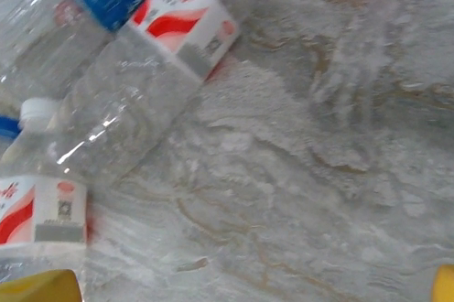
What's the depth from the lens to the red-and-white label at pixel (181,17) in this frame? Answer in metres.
0.232
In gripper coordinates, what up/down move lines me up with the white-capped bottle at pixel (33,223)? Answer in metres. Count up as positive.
-0.074
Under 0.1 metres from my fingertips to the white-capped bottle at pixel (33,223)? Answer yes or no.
No.
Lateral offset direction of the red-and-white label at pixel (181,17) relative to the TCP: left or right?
left
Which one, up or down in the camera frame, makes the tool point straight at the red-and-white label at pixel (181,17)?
up
